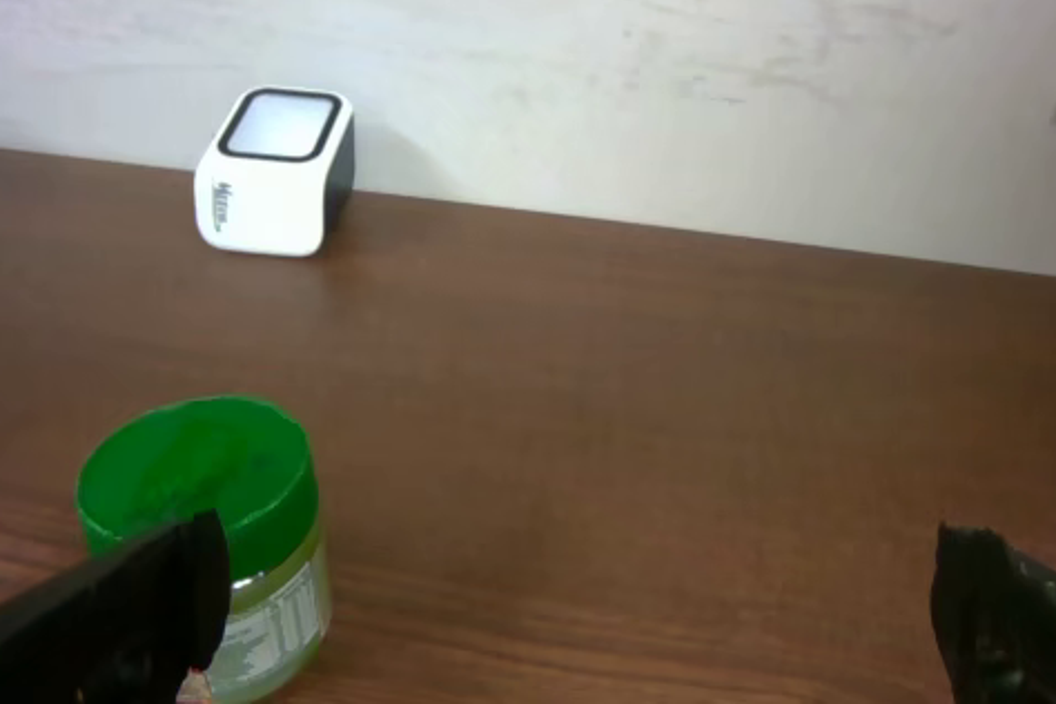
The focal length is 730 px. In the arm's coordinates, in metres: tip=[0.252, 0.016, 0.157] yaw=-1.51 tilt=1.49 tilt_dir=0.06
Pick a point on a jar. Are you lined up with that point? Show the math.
Jar: at (208, 455)
Spot straight below the gripper: below the picture
Offset right in the picture ≈ -0.104 m
Offset up in the picture ≈ 0.104 m
Picture right, in the arm's axes = (cos(yaw), sin(yaw)) = (cos(-1.51), sin(-1.51)) = (0.061, -0.998)
Picture up, in the arm's axes = (-sin(yaw), cos(yaw)) = (0.998, 0.061)
Move = offset right × picture right + offset up × picture up = -0.104 × (0.061, -0.998) + 0.104 × (0.998, 0.061) = (0.097, 0.110) m
Goal = tip + move = (0.252, 0.016) + (0.097, 0.110) = (0.349, 0.126) m
Length of the move = √(0.097² + 0.110²) = 0.147 m
Lined up (within 0.02 m)? 0.147 ≥ 0.02, so no
